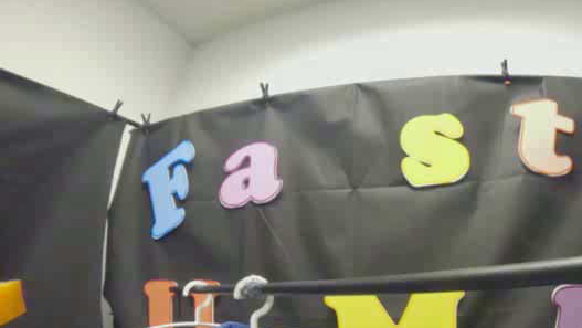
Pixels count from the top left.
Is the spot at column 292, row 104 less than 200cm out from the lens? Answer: Yes
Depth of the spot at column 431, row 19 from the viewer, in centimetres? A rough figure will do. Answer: 172cm
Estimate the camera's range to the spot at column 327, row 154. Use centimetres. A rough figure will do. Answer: 104cm
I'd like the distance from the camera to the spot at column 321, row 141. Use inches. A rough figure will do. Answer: 42in
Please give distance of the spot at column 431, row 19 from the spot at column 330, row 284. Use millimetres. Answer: 1883mm
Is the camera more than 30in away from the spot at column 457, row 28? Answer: Yes
